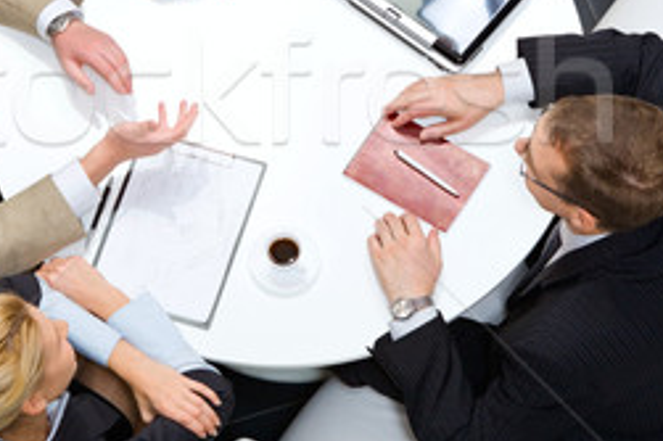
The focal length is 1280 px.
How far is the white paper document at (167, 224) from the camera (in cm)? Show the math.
Edge pixels: (236, 153), (175, 320)
Real size ≈ 30.4 cm
Apparent size = √((236 - 175)² + (320 - 153)²) = 178 px
Depth = focal length × real size / apparent size = 1280 × 30.4 / 178 = 218.6 cm
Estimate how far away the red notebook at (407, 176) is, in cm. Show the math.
Edge pixels: (363, 140), (470, 200)
Real size ≈ 21.0 cm
Apparent size = √((470 - 363)² + (200 - 140)²) = 123 px
Depth = focal length × real size / apparent size = 1280 × 21.0 / 123 = 218.5 cm
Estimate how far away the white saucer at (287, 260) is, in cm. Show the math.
Edge pixels: (246, 262), (319, 262)
Real size ≈ 12.2 cm
Apparent size = 319 - 246 = 73 px
Depth = focal length × real size / apparent size = 1280 × 12.2 / 73 = 213.9 cm
